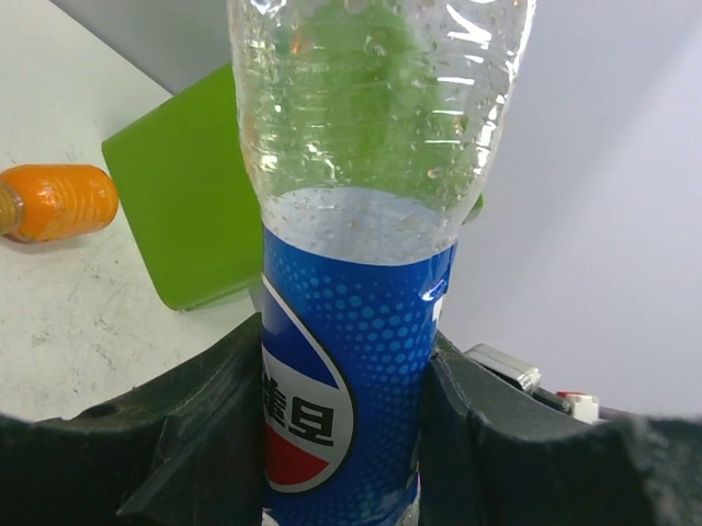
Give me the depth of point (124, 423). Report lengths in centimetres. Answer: Around 6.2 cm
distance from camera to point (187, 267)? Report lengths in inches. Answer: Around 21.4 in
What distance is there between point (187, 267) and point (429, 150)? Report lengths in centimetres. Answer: Around 50.0 cm
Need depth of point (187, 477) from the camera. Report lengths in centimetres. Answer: Around 7.1 cm
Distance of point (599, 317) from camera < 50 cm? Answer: No
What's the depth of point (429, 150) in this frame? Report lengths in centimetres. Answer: Around 8.7 cm
